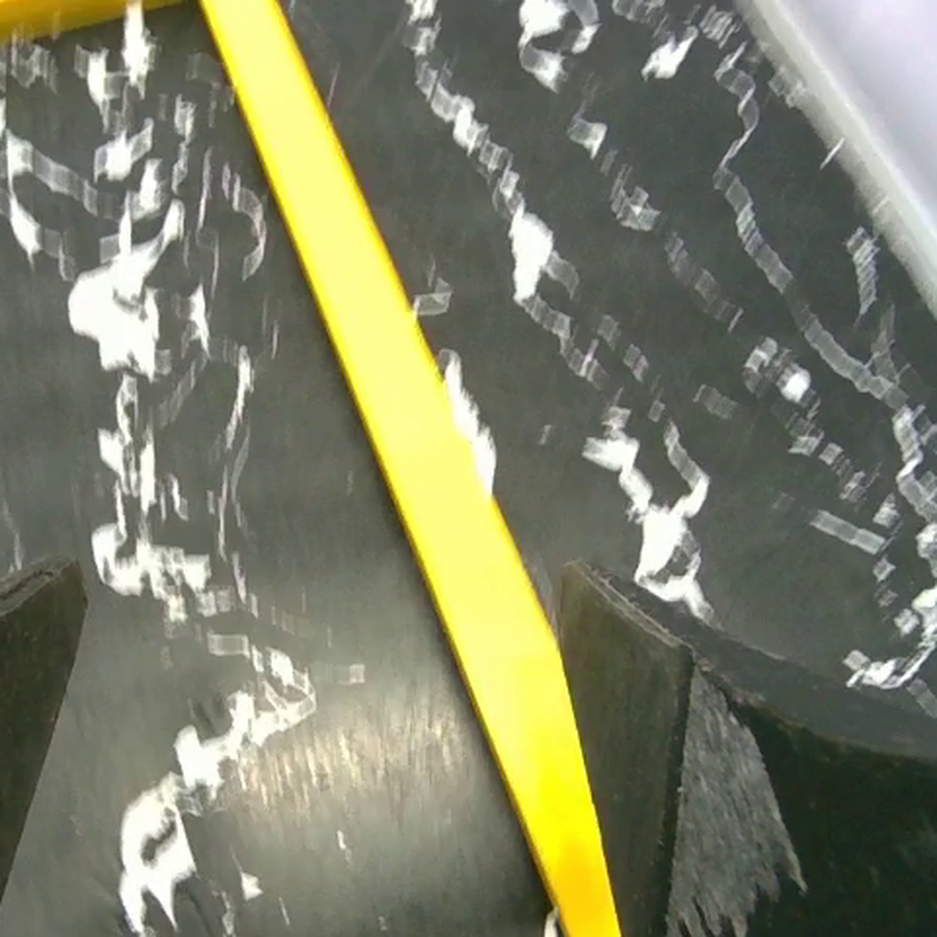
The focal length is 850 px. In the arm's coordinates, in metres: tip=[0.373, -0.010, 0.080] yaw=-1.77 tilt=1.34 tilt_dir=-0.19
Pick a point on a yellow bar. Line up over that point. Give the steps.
Yellow bar: pixel (498, 629)
Where the gripper would land: (336, 667)
Error right in the image ≈ 0.038 m
Error up in the image ≈ 0.005 m
Image right, in the arm's axes = (cos(yaw), sin(yaw)) = (cos(-1.77), sin(-1.77)) = (-0.198, -0.980)
Image up, in the arm's axes = (-sin(yaw), cos(yaw)) = (0.980, -0.198)
Move = error right × image right + error up × image up = 0.038 × (-0.198, -0.980) + 0.005 × (0.980, -0.198) = (-0.003, -0.038) m
Target = tip + move = (0.373, -0.010) + (-0.003, -0.038) = (0.370, -0.048) m
Length of the move = √((-0.003)² + (-0.038)²) = 0.038 m
Lined up already (within 0.02 m)? 0.038 ≥ 0.02, so no
